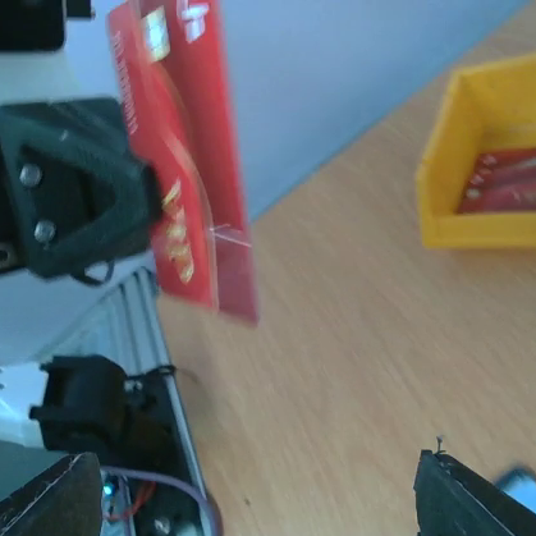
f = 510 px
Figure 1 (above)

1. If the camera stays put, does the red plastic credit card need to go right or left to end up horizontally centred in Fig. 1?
right
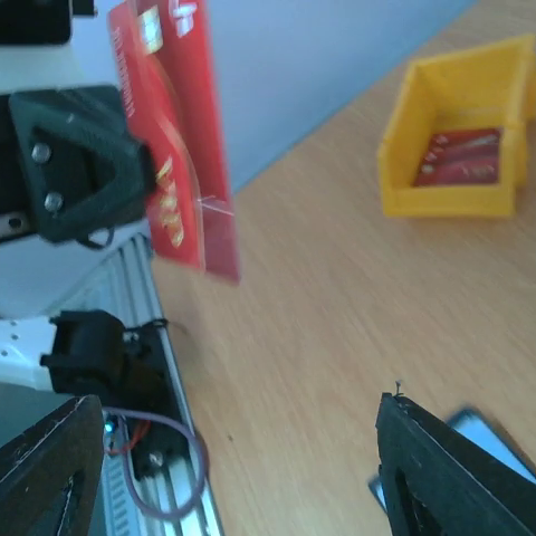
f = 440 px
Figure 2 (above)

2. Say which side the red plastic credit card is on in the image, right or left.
left
